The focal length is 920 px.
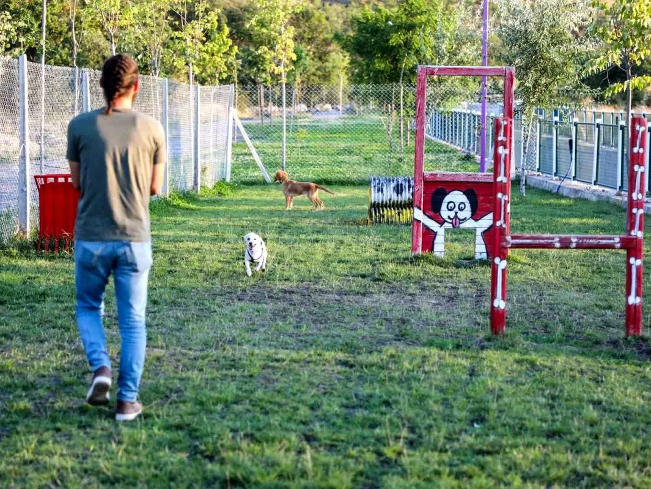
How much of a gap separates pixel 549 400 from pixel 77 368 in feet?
9.43

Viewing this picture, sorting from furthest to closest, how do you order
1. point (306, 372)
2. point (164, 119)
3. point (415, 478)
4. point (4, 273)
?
point (164, 119) → point (4, 273) → point (306, 372) → point (415, 478)

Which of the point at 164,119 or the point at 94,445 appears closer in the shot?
the point at 94,445

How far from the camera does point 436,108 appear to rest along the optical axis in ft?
83.9

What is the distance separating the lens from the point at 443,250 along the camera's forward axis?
10482 millimetres

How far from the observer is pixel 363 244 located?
1177 centimetres

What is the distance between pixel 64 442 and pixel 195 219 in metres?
10.5

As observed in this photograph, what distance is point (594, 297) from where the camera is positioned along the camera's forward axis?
844cm

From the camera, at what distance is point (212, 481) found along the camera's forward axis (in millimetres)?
3931

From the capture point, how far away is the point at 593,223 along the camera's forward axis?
14354 mm

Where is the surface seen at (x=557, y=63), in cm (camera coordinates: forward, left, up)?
(1839, -465, 362)

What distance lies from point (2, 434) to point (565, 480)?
106 inches

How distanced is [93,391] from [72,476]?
0.84 metres

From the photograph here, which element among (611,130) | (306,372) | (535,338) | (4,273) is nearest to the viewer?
(306,372)

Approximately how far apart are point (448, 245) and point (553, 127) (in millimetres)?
12285

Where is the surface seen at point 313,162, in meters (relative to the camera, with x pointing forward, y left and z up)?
(26.12, 0.35, 2.34)

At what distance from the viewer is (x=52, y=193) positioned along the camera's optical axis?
34.4ft

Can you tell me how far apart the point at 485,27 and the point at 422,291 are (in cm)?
999

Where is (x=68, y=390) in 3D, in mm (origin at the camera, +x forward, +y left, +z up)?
(5255, 1477, -841)

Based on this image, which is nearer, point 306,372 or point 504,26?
point 306,372

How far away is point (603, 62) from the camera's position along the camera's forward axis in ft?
50.1

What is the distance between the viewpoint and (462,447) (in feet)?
14.3

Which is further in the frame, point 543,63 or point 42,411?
point 543,63
